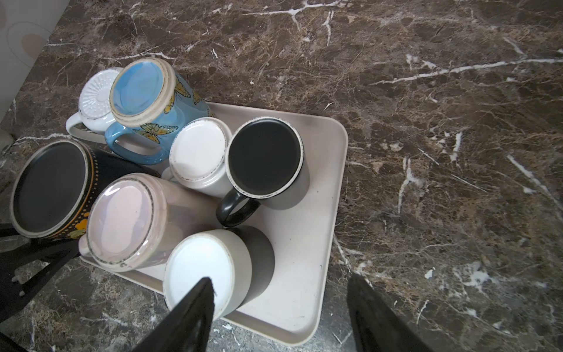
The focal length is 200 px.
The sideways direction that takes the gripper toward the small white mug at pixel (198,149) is left.
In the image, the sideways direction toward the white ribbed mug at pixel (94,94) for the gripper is left.
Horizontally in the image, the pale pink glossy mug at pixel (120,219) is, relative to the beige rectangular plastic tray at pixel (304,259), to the left.
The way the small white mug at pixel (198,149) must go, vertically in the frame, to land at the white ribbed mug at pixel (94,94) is up.
